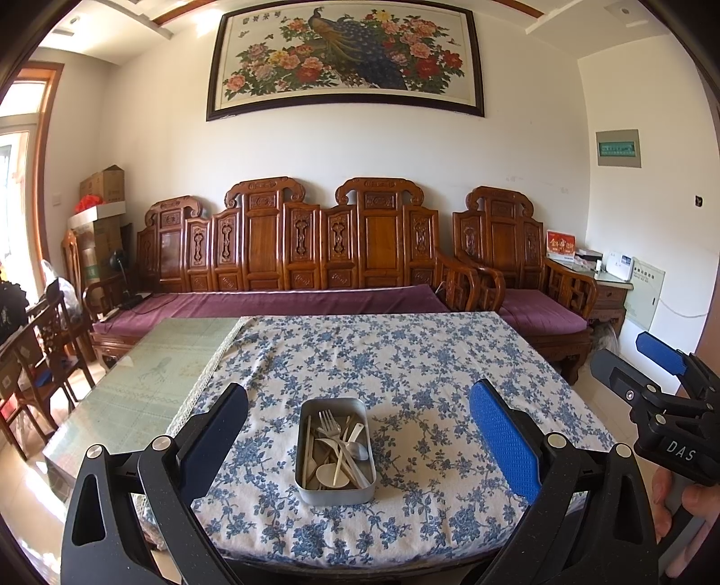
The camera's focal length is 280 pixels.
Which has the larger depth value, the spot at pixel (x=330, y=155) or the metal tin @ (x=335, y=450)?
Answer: the spot at pixel (x=330, y=155)
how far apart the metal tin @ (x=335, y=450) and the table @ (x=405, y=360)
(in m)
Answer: 0.356 m
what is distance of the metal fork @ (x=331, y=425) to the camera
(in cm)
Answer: 48.2 cm
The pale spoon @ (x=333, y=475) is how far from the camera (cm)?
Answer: 38.0 cm
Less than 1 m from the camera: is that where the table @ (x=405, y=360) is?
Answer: yes
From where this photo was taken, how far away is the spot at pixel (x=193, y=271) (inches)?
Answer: 61.6 in
